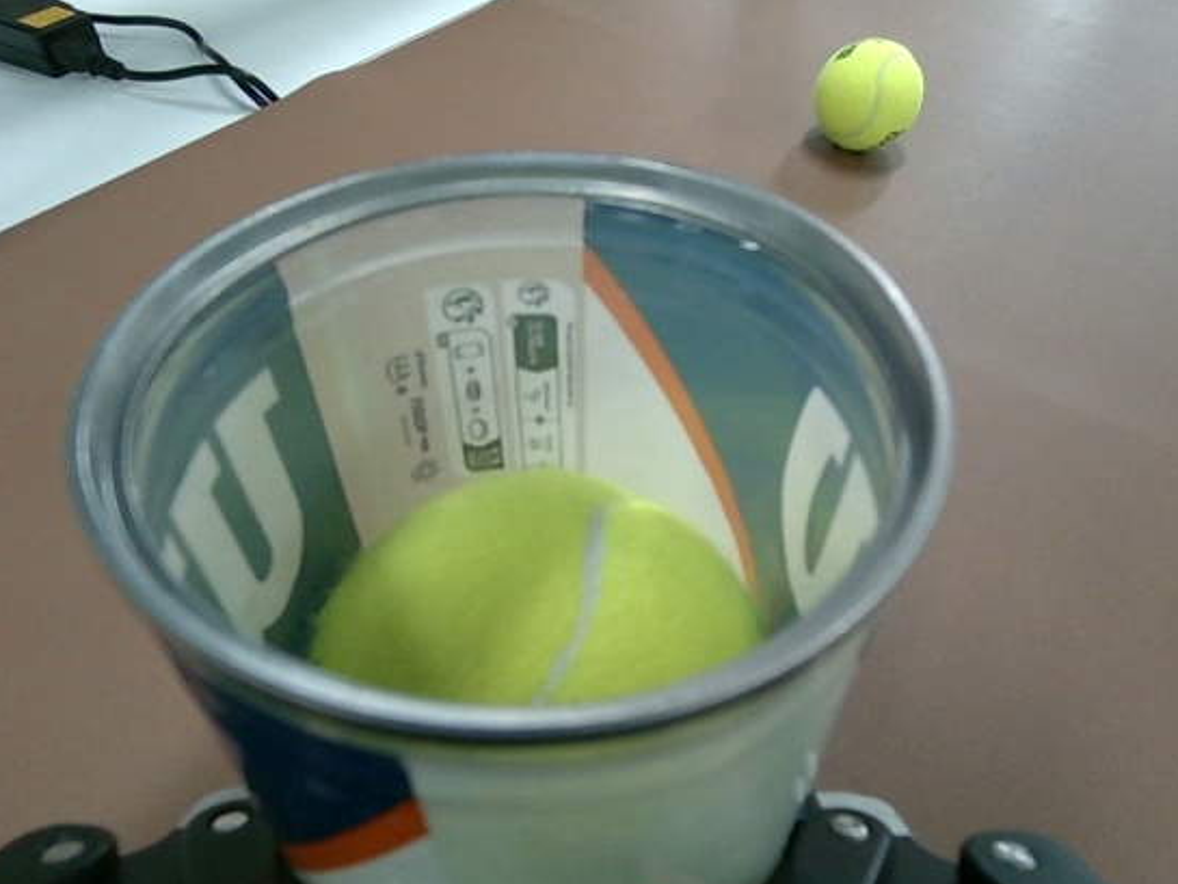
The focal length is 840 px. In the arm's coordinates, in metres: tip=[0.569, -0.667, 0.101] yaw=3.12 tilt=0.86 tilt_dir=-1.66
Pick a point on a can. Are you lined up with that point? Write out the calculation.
Can: pixel (558, 844)
Going straight down, the gripper lands at: (555, 769)
Error right in the picture ~ 0.000 m
Error up in the picture ~ -0.041 m
Picture right, in the arm's axes = (cos(yaw), sin(yaw)) = (cos(3.12), sin(3.12)) = (-1.000, 0.022)
Picture up, in the arm's axes = (-sin(yaw), cos(yaw)) = (-0.022, -1.000)
Move = error right * picture right + error up * picture up = 0.000 * (-1.000, 0.022) + (-0.041) * (-0.022, -1.000) = (0.001, 0.041) m
Target = tip + move = (0.569, -0.667) + (0.001, 0.041) = (0.570, -0.626) m
Distance to move = sqrt(0.001**2 + 0.041**2) = 0.041 m
Lined up (within 0.02 m)? 0.041 >= 0.02, so no
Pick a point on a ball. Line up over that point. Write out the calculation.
Ball: pixel (539, 593)
Going straight down, the gripper lands at: (555, 769)
Error right in the picture ~ -0.004 m
Error up in the picture ~ 0.016 m
Picture right, in the arm's axes = (cos(yaw), sin(yaw)) = (cos(3.12), sin(3.12)) = (-1.000, 0.022)
Picture up, in the arm's axes = (-sin(yaw), cos(yaw)) = (-0.022, -1.000)
Move = error right * picture right + error up * picture up = -0.004 * (-1.000, 0.022) + 0.016 * (-0.022, -1.000) = (0.004, -0.016) m
Target = tip + move = (0.569, -0.667) + (0.004, -0.016) = (0.573, -0.683) m
Distance to move = sqrt(0.004**2 + (-0.016)**2) = 0.016 m
Lined up before moving (within 0.02 m)? 0.016 < 0.02, so yes
